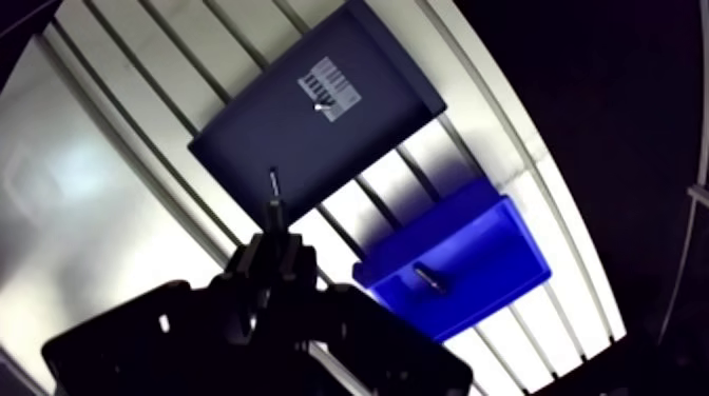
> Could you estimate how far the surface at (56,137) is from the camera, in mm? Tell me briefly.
About 375 millimeters from the camera.
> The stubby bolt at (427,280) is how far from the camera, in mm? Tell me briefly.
Estimated at 426 millimeters.
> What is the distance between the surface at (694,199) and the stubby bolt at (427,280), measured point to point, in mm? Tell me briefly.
Around 1693 millimeters, point to point.
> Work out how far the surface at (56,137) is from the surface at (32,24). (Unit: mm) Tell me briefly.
roughly 1376 millimeters
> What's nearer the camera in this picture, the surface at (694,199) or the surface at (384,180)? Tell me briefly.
The closer one is the surface at (384,180).
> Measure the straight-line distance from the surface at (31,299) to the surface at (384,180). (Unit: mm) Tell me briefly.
My estimate is 571 millimeters.
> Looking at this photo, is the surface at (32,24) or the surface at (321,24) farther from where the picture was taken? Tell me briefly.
The surface at (32,24), it's more distant.
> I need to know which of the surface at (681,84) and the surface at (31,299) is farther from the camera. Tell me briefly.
The surface at (681,84) is the farther one.
